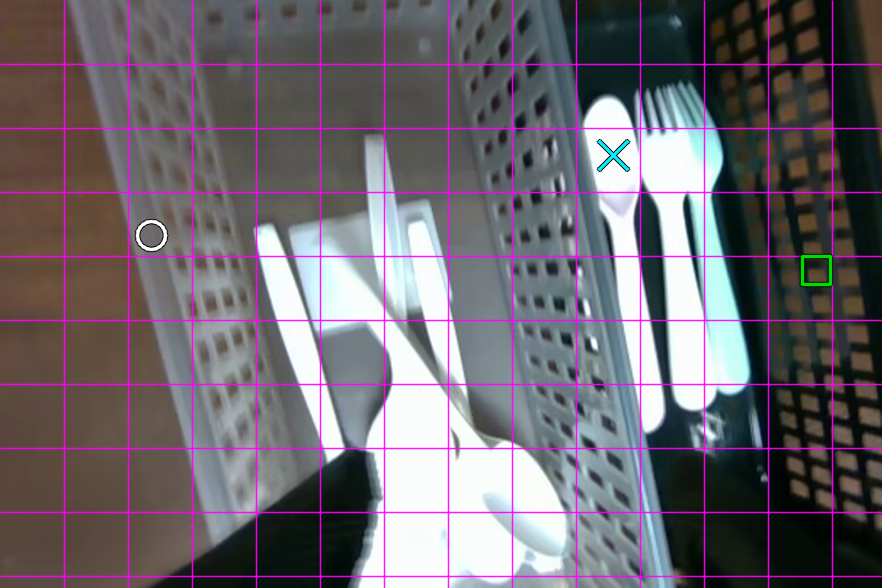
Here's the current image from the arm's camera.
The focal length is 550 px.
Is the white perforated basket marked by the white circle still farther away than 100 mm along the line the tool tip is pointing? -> no
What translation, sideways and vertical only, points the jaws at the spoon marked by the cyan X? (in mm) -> right 44 mm, up 16 mm
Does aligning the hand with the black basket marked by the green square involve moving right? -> yes
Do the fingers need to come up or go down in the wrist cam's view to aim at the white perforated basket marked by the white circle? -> up
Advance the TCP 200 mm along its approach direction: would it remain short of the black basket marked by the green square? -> no
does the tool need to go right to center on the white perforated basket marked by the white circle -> no
